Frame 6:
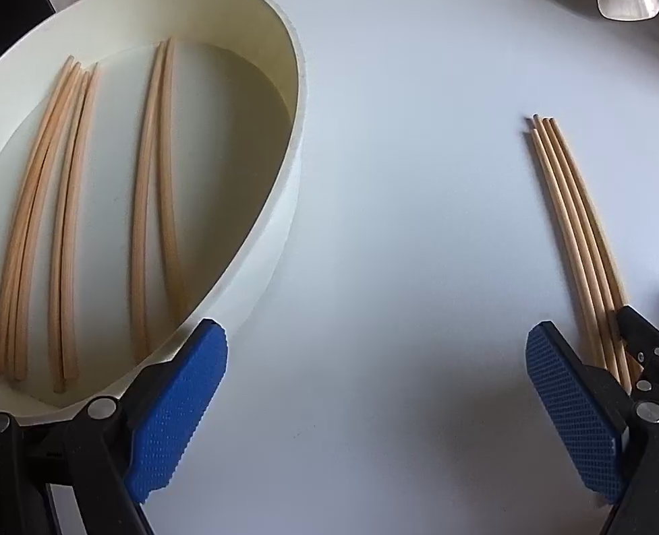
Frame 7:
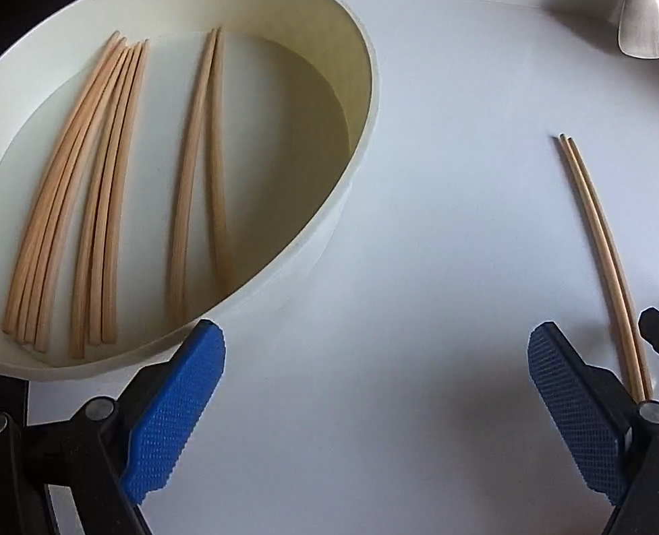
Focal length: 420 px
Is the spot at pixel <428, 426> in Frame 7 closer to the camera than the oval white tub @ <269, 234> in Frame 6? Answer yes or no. No.
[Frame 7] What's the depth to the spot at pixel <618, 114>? Roughly 27.5 cm.
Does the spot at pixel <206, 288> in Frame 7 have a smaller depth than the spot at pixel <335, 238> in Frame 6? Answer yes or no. Yes.
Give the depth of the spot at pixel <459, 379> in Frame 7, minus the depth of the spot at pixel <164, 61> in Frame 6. -5.8 cm.
